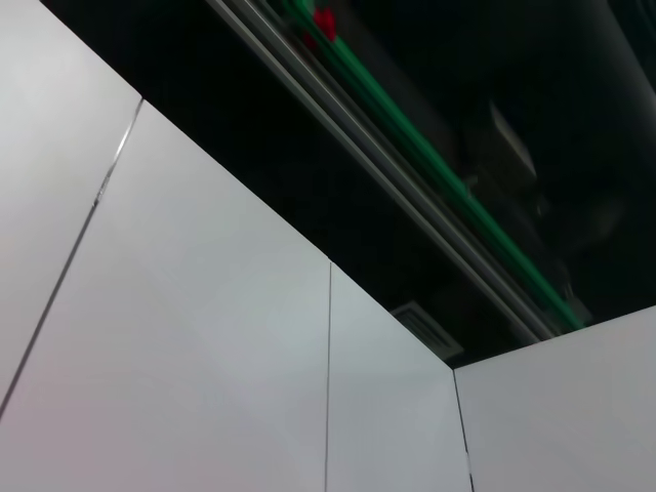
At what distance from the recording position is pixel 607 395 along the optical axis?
3.485 ft

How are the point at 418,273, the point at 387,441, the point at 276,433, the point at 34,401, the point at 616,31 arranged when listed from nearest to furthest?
the point at 34,401 → the point at 276,433 → the point at 387,441 → the point at 616,31 → the point at 418,273

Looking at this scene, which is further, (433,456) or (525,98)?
(525,98)

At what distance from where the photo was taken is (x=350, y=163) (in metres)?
2.600

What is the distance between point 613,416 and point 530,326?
214.3cm

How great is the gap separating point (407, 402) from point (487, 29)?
73.52 inches

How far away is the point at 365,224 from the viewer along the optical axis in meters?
2.866

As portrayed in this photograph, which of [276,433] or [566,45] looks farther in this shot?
[566,45]

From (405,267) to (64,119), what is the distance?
7.975 ft

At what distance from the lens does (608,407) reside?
1045mm

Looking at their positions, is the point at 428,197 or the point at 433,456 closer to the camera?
the point at 433,456

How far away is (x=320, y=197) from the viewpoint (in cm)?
276.0

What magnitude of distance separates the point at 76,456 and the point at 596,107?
8.532 feet

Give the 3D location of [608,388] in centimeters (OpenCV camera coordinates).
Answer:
(48.6, 23.8, 106.9)

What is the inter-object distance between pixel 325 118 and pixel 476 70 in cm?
67.7

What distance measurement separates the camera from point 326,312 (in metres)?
1.000

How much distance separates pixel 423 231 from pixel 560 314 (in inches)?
38.04

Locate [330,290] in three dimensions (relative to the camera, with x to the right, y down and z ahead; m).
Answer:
(0.016, 0.070, 1.045)

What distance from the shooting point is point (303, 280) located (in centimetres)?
99.4

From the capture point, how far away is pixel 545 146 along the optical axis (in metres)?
2.779

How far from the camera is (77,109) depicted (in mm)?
769

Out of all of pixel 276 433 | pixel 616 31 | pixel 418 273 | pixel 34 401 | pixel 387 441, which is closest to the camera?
pixel 34 401

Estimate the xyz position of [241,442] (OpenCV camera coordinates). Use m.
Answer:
(-0.090, 0.220, 0.712)
